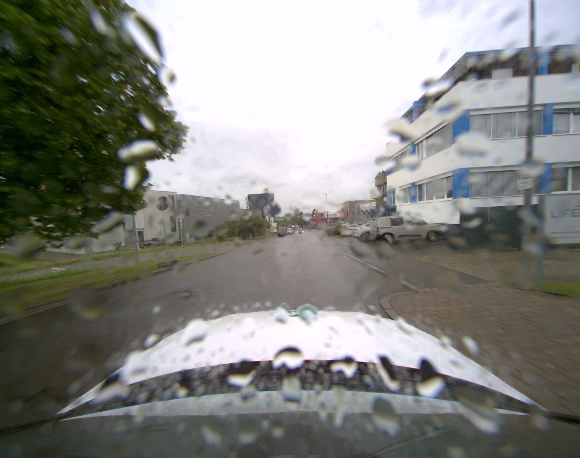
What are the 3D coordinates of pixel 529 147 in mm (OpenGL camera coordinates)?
(4721, 1595, -4342)

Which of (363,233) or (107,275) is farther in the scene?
(363,233)

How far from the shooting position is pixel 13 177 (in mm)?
4174

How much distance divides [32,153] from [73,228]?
2.28 meters

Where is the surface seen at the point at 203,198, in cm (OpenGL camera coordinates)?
(-1765, 558, -4225)

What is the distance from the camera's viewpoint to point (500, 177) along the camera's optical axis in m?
12.5

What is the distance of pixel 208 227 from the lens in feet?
143

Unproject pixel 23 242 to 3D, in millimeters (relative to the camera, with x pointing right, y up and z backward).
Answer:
(-6450, -351, -5182)

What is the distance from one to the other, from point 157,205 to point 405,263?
33.0 feet

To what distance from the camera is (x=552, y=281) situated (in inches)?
197

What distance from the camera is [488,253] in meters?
8.67

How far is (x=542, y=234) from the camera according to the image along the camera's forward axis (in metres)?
4.57

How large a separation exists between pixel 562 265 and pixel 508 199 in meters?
7.54

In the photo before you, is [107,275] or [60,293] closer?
[60,293]

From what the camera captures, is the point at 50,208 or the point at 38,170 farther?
the point at 50,208

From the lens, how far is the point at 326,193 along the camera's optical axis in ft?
135

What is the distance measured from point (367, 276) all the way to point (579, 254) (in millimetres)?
8204

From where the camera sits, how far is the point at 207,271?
7.98m

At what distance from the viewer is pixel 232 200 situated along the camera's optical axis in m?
53.4

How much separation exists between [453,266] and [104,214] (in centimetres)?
1108

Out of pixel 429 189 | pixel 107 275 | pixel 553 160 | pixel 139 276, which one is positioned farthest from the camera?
pixel 429 189

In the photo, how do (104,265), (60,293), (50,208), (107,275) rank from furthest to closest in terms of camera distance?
(104,265) → (107,275) → (60,293) → (50,208)

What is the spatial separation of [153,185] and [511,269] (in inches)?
418
